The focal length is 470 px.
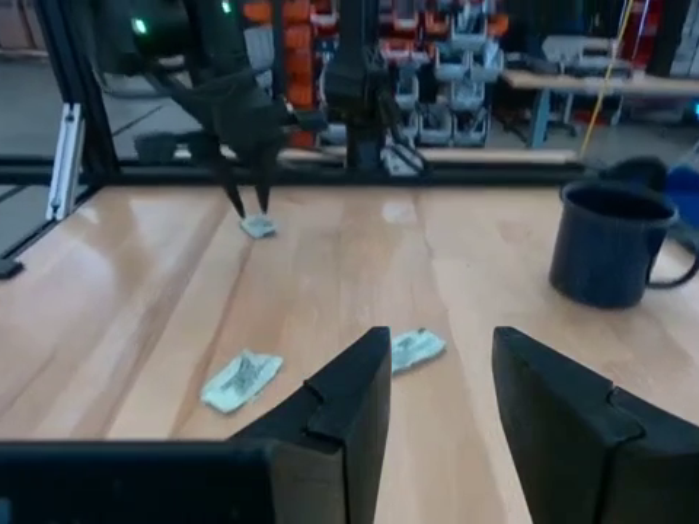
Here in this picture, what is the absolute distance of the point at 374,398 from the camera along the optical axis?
7.6cm

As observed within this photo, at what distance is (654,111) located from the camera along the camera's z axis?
416.3cm

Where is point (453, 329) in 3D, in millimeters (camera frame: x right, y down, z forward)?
(88, 57, 387)

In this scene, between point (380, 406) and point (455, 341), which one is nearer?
point (380, 406)

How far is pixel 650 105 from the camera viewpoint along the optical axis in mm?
4123

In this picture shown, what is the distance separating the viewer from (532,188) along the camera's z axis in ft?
2.20

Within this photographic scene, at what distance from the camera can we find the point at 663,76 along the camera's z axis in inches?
85.46

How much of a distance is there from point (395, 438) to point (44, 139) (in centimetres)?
354.4

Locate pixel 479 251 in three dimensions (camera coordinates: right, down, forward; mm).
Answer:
(144, -12, 506)

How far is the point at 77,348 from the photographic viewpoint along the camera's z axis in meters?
0.38

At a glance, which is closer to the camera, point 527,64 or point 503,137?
point 527,64

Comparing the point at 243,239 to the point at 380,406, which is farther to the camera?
the point at 243,239

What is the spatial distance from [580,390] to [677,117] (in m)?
5.26

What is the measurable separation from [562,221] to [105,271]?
0.44m

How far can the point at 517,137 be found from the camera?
345.6cm

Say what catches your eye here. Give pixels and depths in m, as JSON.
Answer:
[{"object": "packet", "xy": [415, 347], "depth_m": 0.364}]

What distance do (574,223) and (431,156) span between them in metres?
0.38

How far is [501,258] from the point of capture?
0.49 m
